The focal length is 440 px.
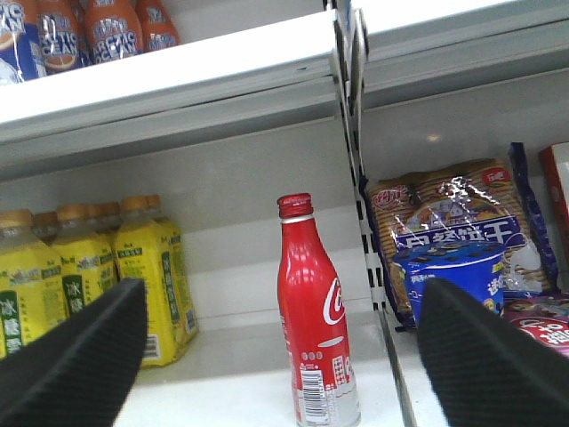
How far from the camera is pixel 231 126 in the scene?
554mm

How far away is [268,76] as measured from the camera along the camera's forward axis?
0.315 metres

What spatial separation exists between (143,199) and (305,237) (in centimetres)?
31.0

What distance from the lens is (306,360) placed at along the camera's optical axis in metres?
0.344

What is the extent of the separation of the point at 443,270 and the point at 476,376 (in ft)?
0.967

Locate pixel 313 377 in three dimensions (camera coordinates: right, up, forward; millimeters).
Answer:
(18, -138, 343)

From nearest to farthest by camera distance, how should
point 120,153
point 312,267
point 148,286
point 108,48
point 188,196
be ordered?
point 312,267 < point 108,48 < point 148,286 < point 120,153 < point 188,196

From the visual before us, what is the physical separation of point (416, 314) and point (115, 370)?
0.357 m

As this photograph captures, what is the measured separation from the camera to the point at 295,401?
0.358 metres

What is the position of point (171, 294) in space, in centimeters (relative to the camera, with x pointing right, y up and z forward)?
(-15.6, -12.4, 57.6)

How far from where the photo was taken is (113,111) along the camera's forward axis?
14.05 inches

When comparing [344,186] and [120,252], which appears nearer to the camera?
[120,252]

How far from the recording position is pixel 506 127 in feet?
1.920

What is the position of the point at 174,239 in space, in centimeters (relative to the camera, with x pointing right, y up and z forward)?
(-16.7, -5.8, 63.6)

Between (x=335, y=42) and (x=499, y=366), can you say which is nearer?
(x=499, y=366)

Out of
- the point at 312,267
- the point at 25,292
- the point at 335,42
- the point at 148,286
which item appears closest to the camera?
the point at 335,42

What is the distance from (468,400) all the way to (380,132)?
21.15 inches

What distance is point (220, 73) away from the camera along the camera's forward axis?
0.293 m

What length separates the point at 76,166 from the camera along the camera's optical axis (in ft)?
2.237

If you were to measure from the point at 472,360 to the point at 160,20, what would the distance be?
59.4cm

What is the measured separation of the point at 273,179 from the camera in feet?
2.115

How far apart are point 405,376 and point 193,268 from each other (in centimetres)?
36.3

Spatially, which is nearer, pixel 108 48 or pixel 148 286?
pixel 108 48
